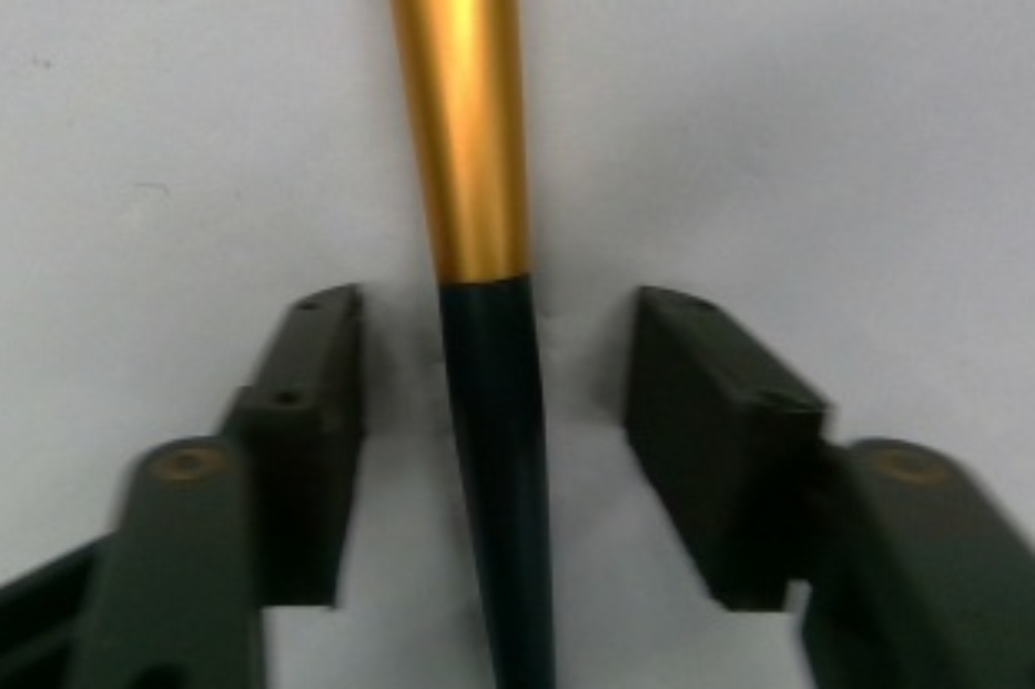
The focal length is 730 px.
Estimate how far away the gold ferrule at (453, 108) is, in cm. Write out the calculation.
Real size ≈ 1.4 cm
Opposite edges: (411, 114), (520, 99)
Size in the image = sqrt((520 - 411)^2 + (114 - 99)^2) = 110 px
Distance from the camera = focal length * real size / size in the image = 730 * 1.4 / 110 = 9.3 cm
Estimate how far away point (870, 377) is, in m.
0.11
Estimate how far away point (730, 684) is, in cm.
12.5
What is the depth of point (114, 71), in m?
0.10
